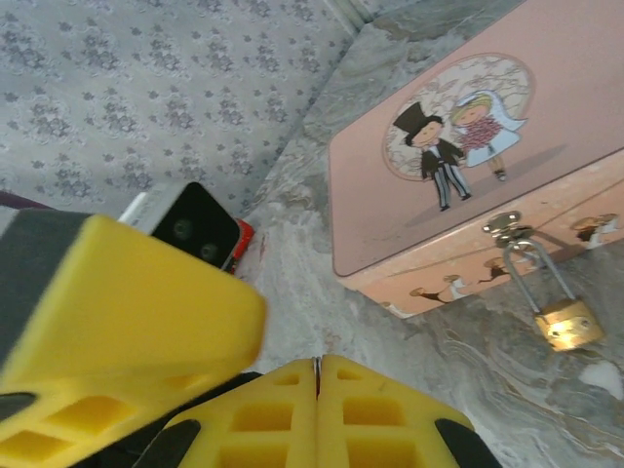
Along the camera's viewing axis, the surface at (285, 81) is 687 mm out.
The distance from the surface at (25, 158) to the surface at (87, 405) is 573 mm.
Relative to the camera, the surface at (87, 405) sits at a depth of 65 mm.
